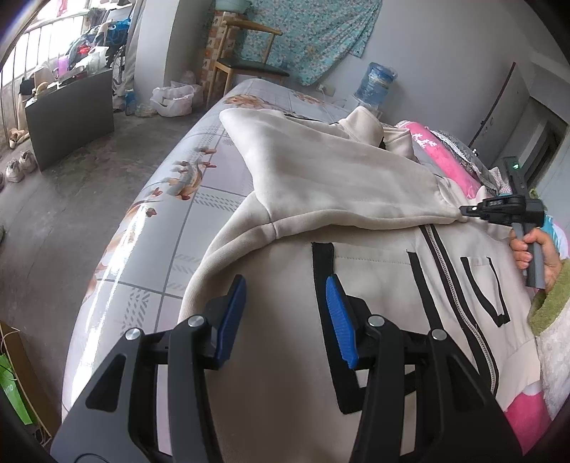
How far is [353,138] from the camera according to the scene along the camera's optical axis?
0.341 m

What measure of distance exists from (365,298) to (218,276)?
102mm

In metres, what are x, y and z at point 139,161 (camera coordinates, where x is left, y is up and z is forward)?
(0.708, 0.315, 0.847)

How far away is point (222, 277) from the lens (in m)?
0.123

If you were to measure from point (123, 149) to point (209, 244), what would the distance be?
1154 millimetres

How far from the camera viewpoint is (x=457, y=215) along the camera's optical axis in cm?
28.2

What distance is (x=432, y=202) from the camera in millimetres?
286

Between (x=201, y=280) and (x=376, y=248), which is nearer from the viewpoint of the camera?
(x=201, y=280)

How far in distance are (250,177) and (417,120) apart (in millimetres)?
2383

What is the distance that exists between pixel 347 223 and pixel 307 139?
13.0 cm

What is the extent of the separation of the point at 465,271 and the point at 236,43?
6.798 feet

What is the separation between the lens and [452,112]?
162.2 cm

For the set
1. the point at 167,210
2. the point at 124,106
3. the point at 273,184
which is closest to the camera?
the point at 167,210

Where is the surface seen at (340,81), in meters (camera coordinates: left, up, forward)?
(-0.491, 1.312, 1.621)

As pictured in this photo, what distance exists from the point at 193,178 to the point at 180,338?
148mm

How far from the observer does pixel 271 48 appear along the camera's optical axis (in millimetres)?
1403

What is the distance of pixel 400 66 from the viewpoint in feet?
4.679

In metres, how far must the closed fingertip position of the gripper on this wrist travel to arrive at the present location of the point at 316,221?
0.054

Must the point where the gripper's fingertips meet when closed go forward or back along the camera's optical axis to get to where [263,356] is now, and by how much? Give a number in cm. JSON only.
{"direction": "back", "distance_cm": 2.7}

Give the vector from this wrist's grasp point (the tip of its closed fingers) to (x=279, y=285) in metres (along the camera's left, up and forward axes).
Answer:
(0.004, -0.002, 0.002)

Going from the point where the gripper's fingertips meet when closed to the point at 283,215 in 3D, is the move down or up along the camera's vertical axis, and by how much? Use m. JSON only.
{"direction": "up", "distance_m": 0.043}

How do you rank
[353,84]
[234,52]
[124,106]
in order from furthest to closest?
[353,84]
[234,52]
[124,106]

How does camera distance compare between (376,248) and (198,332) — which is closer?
(198,332)

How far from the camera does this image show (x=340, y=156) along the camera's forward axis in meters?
0.254

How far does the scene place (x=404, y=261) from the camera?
18.6 centimetres

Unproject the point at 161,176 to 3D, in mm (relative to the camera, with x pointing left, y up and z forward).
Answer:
(116, 47, 176)

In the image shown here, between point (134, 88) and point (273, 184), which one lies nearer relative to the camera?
point (273, 184)
